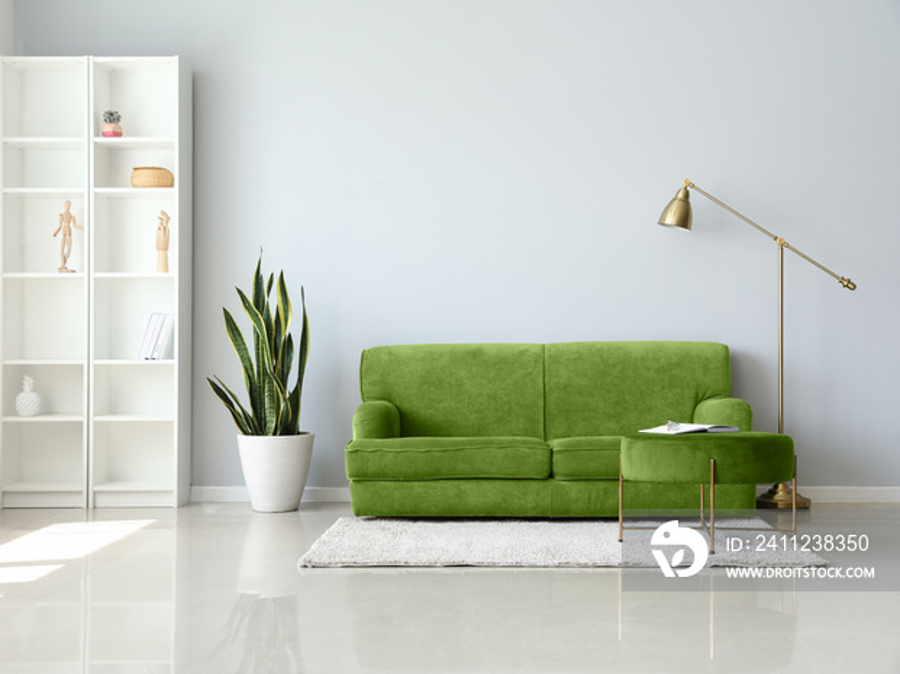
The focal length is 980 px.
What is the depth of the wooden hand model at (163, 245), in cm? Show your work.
Endpoints: (163, 211), (162, 273)
Real size: about 32.5 cm
Size in pixels = sqrt((163 - 162)^2 + (273 - 211)^2) = 62 px
Distance = focal length * real size / size in pixels = 980 * 32.5 / 62 = 513.7 cm
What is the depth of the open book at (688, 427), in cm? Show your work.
Endpoints: (639, 430), (739, 429)
Real size: about 38.6 cm
Size in pixels = sqrt((739 - 639)^2 + (430 - 429)^2) = 100 px
Distance = focal length * real size / size in pixels = 980 * 38.6 / 100 = 378.3 cm
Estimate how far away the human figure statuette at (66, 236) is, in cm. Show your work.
Endpoints: (71, 206), (58, 269)
Real size: about 34.1 cm
Size in pixels = sqrt((71 - 58)^2 + (269 - 206)^2) = 64 px
Distance = focal length * real size / size in pixels = 980 * 34.1 / 64 = 522.2 cm
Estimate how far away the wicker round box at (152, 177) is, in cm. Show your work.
Endpoints: (130, 177), (174, 177)
Real size: about 22.8 cm
Size in pixels = 174 - 130 = 44 px
Distance = focal length * real size / size in pixels = 980 * 22.8 / 44 = 507.8 cm
